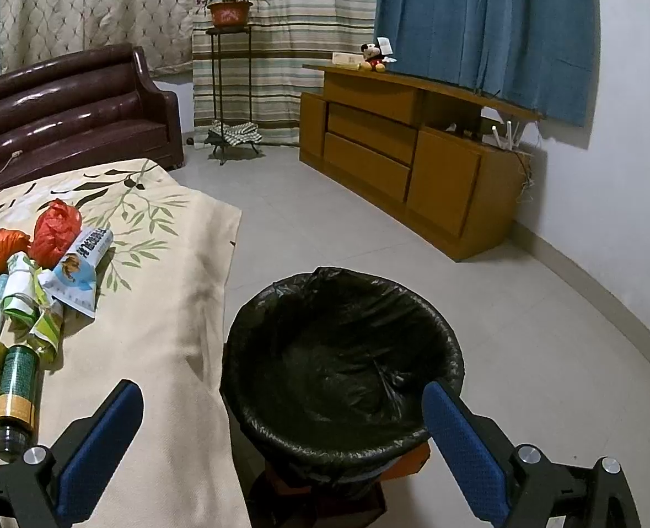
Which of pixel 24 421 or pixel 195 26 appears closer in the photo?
pixel 24 421

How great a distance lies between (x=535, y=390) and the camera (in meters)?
0.87

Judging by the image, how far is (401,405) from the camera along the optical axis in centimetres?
38.5

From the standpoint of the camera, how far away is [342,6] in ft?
6.21

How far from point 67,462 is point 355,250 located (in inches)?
54.05

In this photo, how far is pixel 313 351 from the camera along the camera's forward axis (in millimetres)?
429

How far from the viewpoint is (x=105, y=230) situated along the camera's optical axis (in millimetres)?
246

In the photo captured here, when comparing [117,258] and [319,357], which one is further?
[319,357]

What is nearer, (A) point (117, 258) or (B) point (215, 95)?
(A) point (117, 258)

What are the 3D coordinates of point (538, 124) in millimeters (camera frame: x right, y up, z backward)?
(1072, 699, -1339)

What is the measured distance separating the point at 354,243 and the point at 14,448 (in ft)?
4.61

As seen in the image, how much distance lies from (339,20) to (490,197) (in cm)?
167.1

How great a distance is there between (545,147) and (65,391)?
6.065 feet

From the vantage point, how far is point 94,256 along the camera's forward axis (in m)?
0.22

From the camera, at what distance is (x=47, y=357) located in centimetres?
14.9

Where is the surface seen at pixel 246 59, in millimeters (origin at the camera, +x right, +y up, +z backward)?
(-506, 1468, -2065)

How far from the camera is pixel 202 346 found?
0.21m
